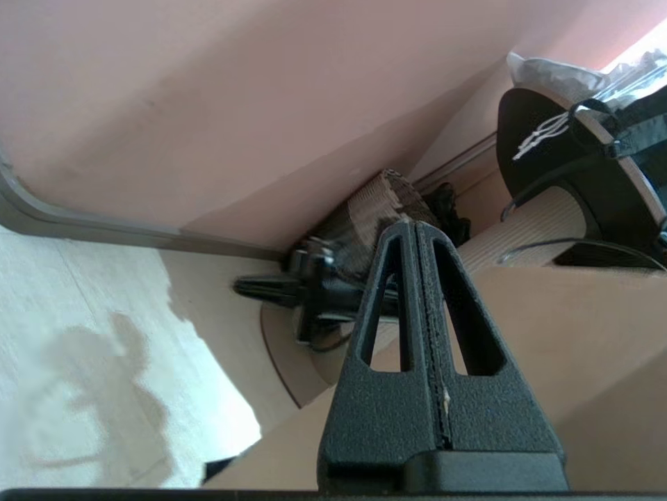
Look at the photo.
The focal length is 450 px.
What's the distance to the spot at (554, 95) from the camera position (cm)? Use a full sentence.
The spot at (554, 95) sits 73.7 cm from the camera.

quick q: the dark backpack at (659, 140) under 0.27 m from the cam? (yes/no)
no

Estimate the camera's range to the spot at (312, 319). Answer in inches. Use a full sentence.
The spot at (312, 319) appears at a camera distance of 19.9 in.

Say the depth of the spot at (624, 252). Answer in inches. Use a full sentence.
The spot at (624, 252) is at a depth of 27.1 in.

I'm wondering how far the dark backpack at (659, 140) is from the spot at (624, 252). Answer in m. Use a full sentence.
From the spot at (624, 252) to the dark backpack at (659, 140) it is 0.179 m.

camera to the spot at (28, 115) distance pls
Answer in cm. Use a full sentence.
The camera sees the spot at (28, 115) at a depth of 52.5 cm.

